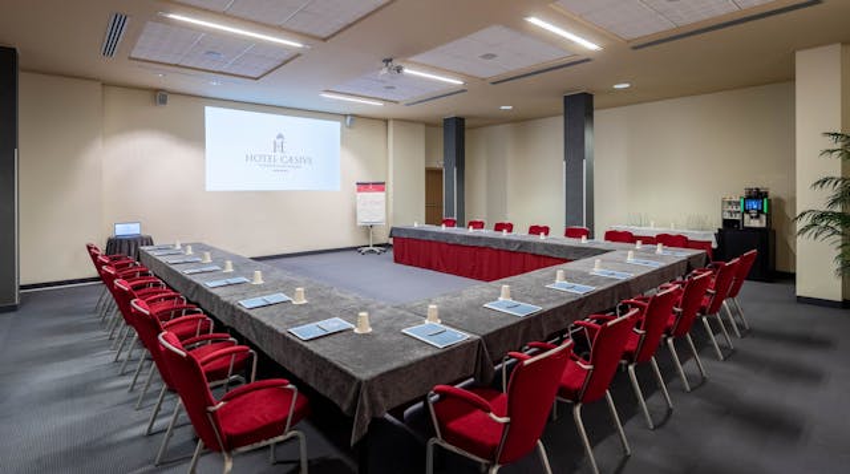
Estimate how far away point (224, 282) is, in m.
3.535
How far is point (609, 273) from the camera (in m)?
3.814
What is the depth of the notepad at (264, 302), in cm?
293.9
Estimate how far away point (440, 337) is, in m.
2.273
